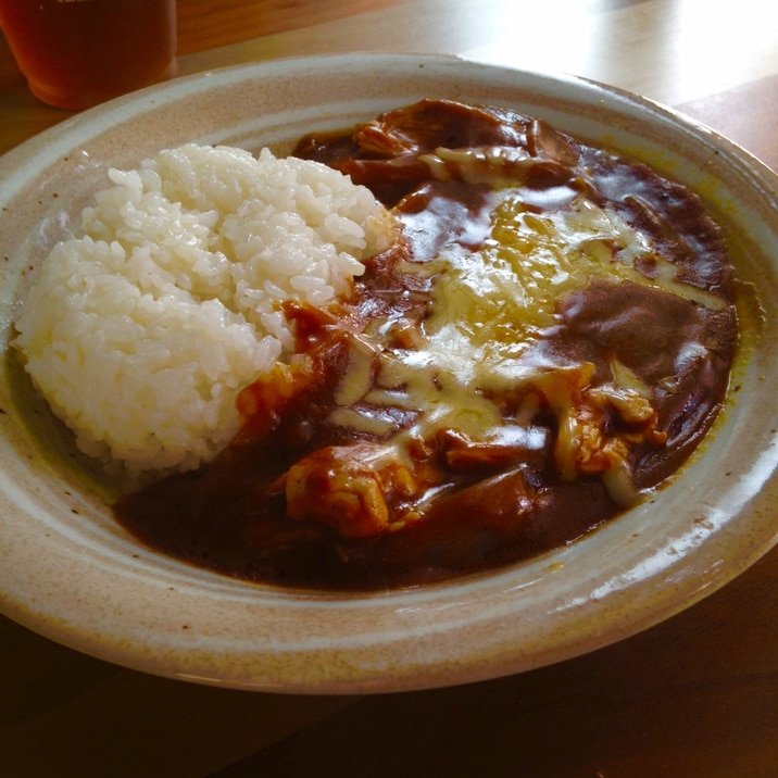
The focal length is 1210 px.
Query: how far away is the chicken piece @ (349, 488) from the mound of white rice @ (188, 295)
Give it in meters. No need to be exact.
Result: 0.09 meters
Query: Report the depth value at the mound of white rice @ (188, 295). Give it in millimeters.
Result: 358 millimeters
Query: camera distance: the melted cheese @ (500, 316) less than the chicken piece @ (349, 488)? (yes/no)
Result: No
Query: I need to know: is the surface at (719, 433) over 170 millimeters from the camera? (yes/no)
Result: Yes
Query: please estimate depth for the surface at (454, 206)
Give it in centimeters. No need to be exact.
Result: 40 centimeters
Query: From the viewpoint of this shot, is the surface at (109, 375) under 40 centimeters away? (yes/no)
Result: Yes
